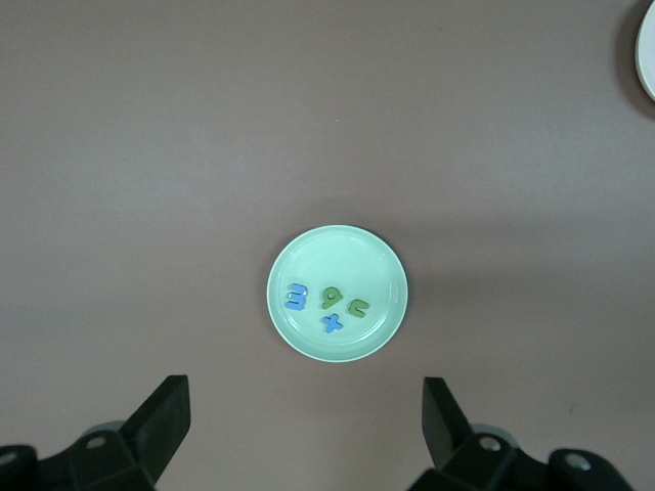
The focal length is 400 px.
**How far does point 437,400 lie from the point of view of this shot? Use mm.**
131 mm

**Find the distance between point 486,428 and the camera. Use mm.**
618 mm

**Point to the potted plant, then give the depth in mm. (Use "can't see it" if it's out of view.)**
can't see it

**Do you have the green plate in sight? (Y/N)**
Y

